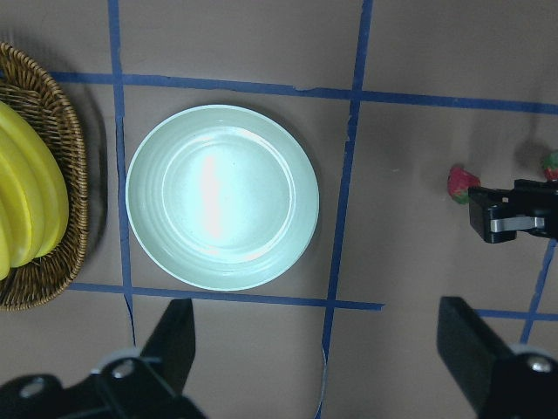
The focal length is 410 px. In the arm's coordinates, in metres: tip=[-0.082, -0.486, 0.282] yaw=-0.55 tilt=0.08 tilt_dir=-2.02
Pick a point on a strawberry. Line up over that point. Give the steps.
Strawberry: pixel (459, 179)
Where the gripper would land: (300, 173)
Error right in the picture: about 0.160 m
Error up in the picture: about -0.007 m
Picture right, in the arm's axes = (cos(yaw), sin(yaw)) = (cos(-0.55), sin(-0.55)) = (0.853, -0.523)
Picture up, in the arm's axes = (-sin(yaw), cos(yaw)) = (0.523, 0.853)
Move = error right * picture right + error up * picture up = 0.160 * (0.853, -0.523) + (-0.007) * (0.523, 0.853) = (0.133, -0.090) m
Target = tip + move = (-0.082, -0.486) + (0.133, -0.090) = (0.051, -0.576) m
Length of the move = sqrt(0.133^2 + (-0.090)^2) = 0.161 m
Lined up before the move (within 0.02 m)? 0.161 >= 0.02, so no
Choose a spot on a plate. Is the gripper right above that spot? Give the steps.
Plate: pixel (221, 185)
Where the gripper would land: (300, 173)
Error right in the picture: about -0.082 m
Error up in the picture: about -0.013 m
Picture right, in the arm's axes = (cos(yaw), sin(yaw)) = (cos(-0.55), sin(-0.55)) = (0.853, -0.523)
Picture up, in the arm's axes = (-sin(yaw), cos(yaw)) = (0.523, 0.853)
Move = error right * picture right + error up * picture up = -0.082 * (0.853, -0.523) + (-0.013) * (0.523, 0.853) = (-0.077, 0.032) m
Target = tip + move = (-0.082, -0.486) + (-0.077, 0.032) = (-0.159, -0.454) m
Length of the move = sqrt((-0.077)^2 + 0.032^2) = 0.083 m
Lined up (within 0.02 m)? 0.083 >= 0.02, so no
